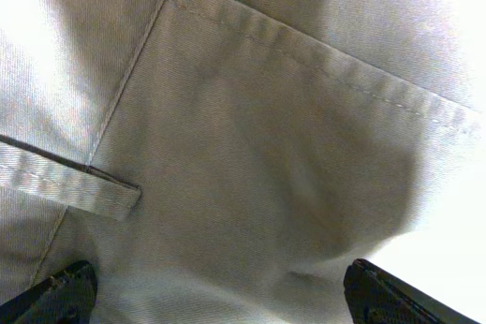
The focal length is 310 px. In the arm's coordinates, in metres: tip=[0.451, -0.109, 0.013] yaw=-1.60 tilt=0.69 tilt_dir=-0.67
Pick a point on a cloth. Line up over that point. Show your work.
Cloth: pixel (303, 121)
Where the gripper would land: (212, 273)
Offset right in the image: about 0.026 m
Offset up in the image: about 0.050 m
Image right, in the arm's axes = (cos(yaw), sin(yaw)) = (cos(-1.60), sin(-1.60)) = (-0.029, -1.000)
Image up, in the arm's axes = (-sin(yaw), cos(yaw)) = (1.000, -0.029)
Move = offset right * image right + offset up * image up = 0.026 * (-0.029, -1.000) + 0.050 * (1.000, -0.029) = (0.049, -0.027) m
New position = tip + move = (0.451, -0.109) + (0.049, -0.027) = (0.500, -0.136) m
Distance to move = sqrt(0.049^2 + (-0.027)^2) = 0.056 m
Lined up before moving (within 0.02 m)? 0.056 >= 0.02, so no
